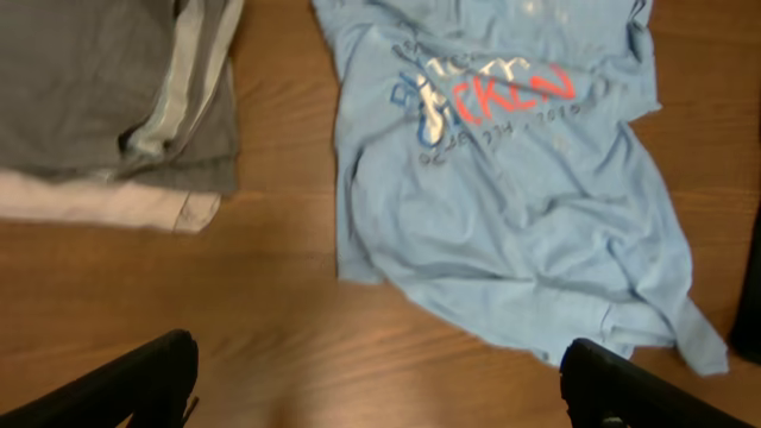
L/R offset from the fingertips to the light blue T-shirt @ (505, 212): 15.3 cm to the right
forward distance from the jaw tips along the gripper's pointing direction to the light blue T-shirt @ (505, 212): 35.8 cm
